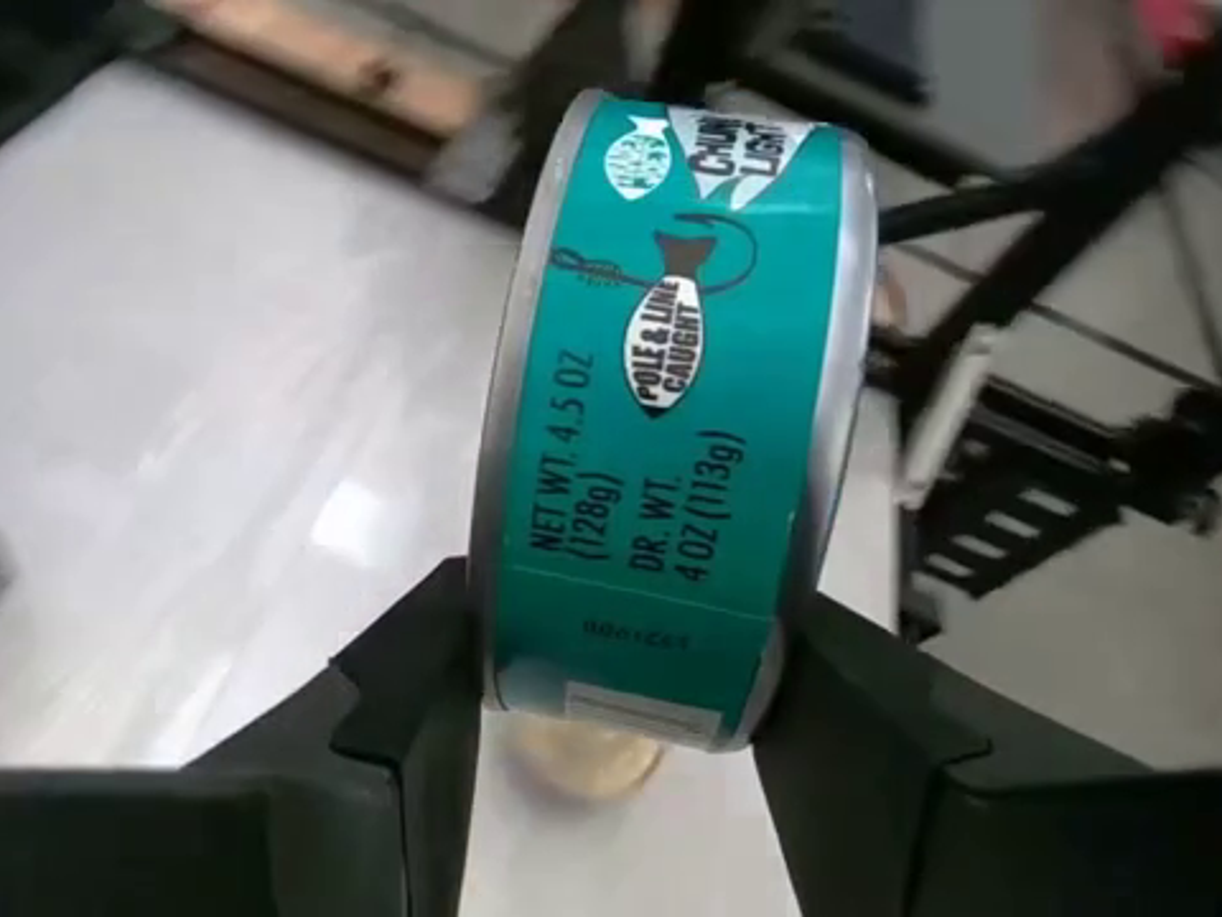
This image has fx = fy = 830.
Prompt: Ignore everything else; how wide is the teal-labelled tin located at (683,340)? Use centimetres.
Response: 3.4

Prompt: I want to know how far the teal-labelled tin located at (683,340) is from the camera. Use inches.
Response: 3.0

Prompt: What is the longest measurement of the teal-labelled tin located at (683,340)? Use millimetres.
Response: 66

